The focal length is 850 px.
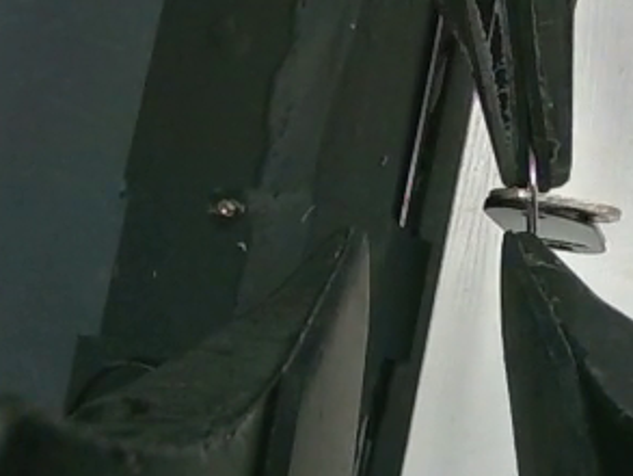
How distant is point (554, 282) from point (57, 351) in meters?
0.35

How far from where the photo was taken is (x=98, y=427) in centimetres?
7.5

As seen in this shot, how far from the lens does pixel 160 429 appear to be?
72 mm

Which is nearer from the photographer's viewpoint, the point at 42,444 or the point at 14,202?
the point at 42,444

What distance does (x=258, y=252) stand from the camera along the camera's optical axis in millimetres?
389

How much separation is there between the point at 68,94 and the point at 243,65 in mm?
93

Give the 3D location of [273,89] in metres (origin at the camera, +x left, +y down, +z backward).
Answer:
(0.019, -0.068, -0.391)

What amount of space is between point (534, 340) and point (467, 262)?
10.15 inches

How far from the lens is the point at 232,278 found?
1.287 ft

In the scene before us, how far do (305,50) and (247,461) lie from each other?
0.34 meters

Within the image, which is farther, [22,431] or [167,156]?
[167,156]

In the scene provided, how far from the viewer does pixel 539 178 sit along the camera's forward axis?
14.6 cm

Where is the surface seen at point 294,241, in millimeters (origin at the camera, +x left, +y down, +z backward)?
(8, 1, -383)

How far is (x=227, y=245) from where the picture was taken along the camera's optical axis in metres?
0.39

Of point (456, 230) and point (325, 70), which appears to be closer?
point (456, 230)

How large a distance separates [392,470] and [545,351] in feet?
0.93

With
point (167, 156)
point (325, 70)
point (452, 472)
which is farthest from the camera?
point (167, 156)

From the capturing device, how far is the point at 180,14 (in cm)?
41.1

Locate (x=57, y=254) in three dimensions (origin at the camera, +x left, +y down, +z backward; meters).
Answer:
(0.120, 0.006, -0.427)

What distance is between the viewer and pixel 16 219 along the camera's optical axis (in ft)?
1.43

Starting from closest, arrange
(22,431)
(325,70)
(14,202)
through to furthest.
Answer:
(22,431), (325,70), (14,202)

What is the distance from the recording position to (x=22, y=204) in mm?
435

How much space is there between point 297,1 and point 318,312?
30.7 centimetres
